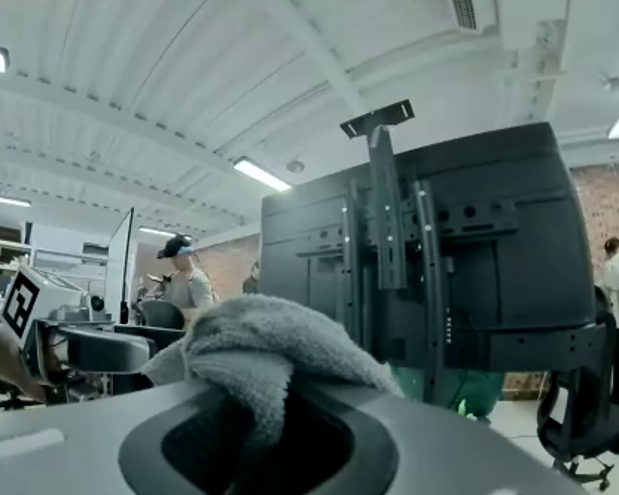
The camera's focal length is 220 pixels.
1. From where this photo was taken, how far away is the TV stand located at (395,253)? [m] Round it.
0.6 meters.
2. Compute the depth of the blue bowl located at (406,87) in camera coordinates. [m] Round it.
Not in the image.
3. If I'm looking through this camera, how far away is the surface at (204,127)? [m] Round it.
2.0 meters.
